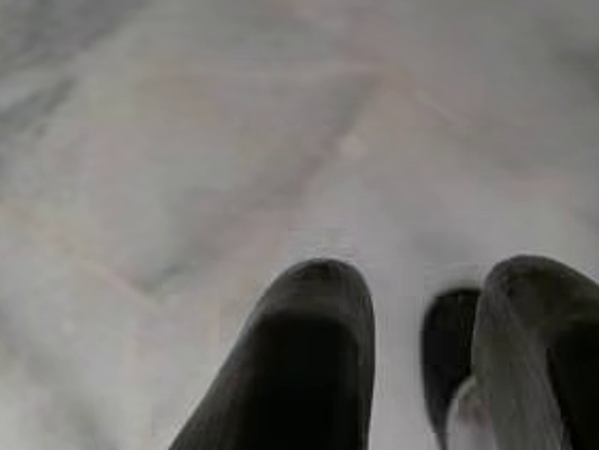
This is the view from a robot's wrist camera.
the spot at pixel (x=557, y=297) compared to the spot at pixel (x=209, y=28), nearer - the spot at pixel (x=557, y=297)
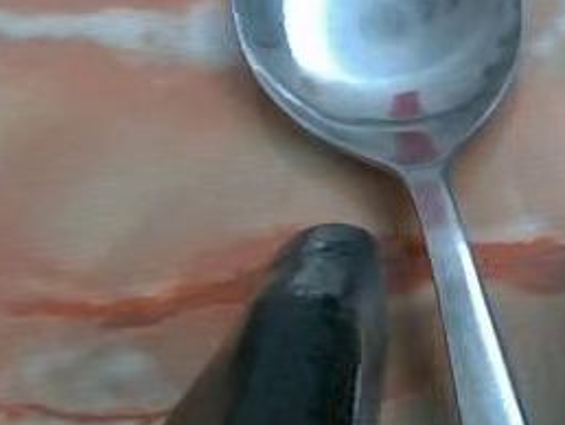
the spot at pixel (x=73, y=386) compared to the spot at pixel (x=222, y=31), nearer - the spot at pixel (x=73, y=386)
